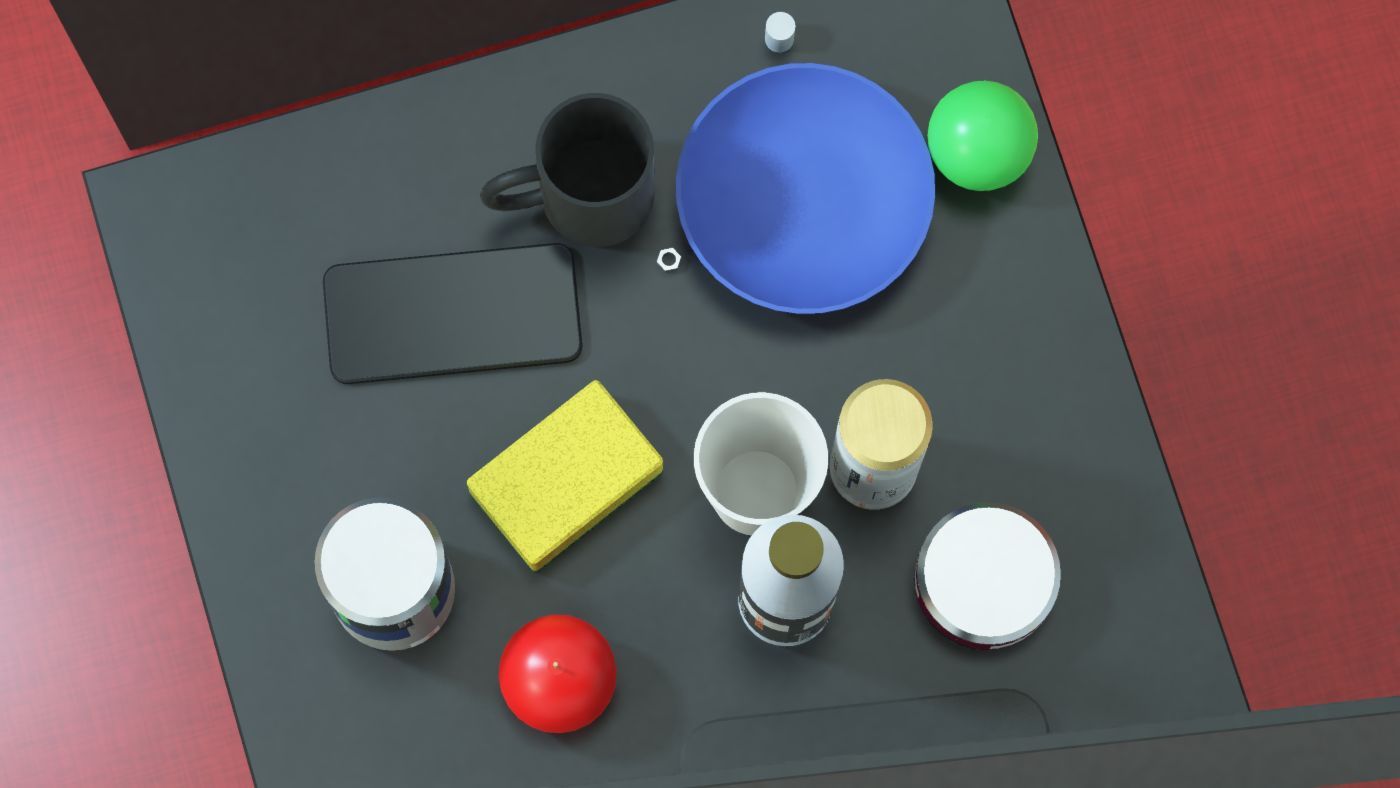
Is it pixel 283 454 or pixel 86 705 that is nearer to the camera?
pixel 283 454

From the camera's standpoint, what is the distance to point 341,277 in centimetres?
215.9

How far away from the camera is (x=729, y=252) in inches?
85.01

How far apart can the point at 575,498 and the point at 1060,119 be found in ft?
2.874

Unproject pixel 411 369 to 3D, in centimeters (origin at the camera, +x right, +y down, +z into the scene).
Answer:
(-17.4, -1.5, 214.7)

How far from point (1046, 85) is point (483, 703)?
3.119ft

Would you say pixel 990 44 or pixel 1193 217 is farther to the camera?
pixel 1193 217

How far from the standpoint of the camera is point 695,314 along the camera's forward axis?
216.4cm

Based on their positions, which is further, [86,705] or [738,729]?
[86,705]

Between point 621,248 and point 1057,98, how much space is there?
773 millimetres

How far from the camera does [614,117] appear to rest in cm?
212.7

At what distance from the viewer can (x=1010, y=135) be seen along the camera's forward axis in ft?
6.969

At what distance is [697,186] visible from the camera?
216.1 cm

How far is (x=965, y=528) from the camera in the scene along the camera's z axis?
6.896 ft

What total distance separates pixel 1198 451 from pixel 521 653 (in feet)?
2.922

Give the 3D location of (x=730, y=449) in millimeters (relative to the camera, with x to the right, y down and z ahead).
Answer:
(18, 33, 2121)

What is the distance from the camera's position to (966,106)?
2.127 metres
